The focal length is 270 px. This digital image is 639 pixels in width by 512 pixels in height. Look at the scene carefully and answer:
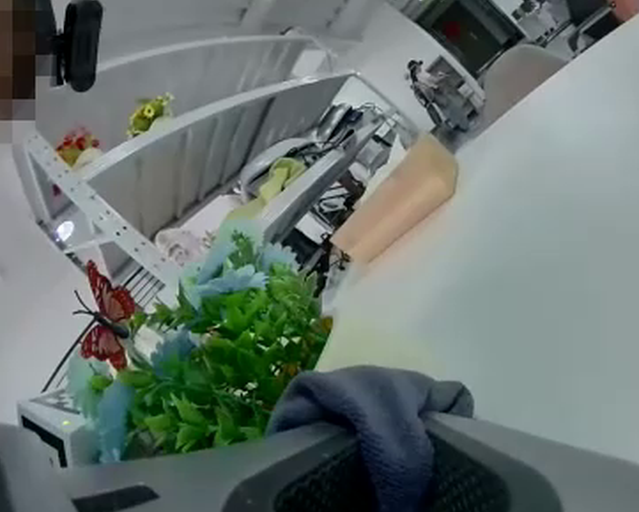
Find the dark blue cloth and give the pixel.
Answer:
(376, 431)

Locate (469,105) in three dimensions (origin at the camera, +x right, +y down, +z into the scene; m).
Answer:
(2.666, -2.975, 4.220)

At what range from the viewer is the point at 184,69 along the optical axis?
117.7cm

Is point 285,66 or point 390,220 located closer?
point 390,220

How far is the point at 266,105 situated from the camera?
1.277 metres

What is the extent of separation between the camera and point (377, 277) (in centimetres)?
40.1

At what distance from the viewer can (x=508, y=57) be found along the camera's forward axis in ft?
2.347

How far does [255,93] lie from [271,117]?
317 millimetres

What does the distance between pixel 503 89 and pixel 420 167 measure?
0.893 m

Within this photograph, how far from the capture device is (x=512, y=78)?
74.0 centimetres

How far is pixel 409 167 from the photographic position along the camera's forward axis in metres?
0.337

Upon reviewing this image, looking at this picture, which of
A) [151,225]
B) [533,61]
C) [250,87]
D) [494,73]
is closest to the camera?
[533,61]

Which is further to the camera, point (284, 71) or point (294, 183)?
point (284, 71)

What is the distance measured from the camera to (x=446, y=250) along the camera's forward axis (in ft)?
0.832

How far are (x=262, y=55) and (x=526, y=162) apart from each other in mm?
1924

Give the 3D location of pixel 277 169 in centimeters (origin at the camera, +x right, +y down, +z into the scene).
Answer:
(-16.2, -31.7, 99.9)

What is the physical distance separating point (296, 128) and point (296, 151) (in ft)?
2.828

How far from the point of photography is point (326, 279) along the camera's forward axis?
3.058 feet
